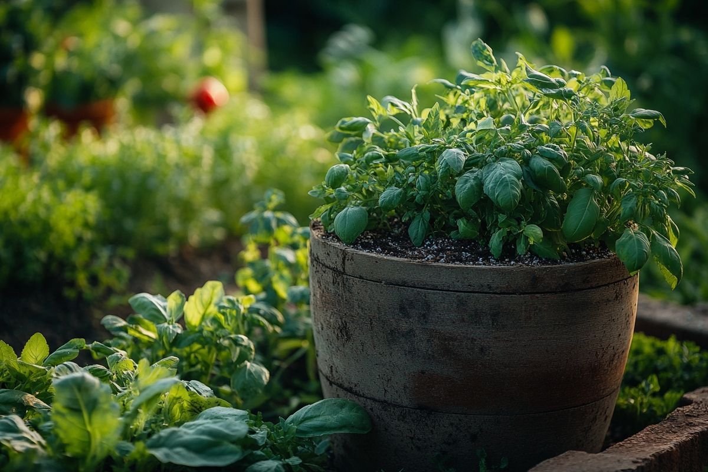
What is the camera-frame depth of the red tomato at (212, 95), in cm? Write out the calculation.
Opposite edges: (194, 106), (223, 84)
Actual size parallel to the image plane ≈ 9.9 cm
Size in pixels = √((223 - 194)² + (106 - 84)²) = 36 px
Focal length ≈ 1680 px
Depth = focal length × actual size / size in pixels = 1680 × 9.9 / 36 = 462.0 cm
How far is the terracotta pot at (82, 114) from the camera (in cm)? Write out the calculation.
Opposite edges: (45, 113), (115, 106)
Actual size parallel to the image plane ≈ 15.4 cm
Size in pixels = √((115 - 45)² + (113 - 106)²) = 70 px
Depth = focal length × actual size / size in pixels = 1680 × 15.4 / 70 = 369.6 cm
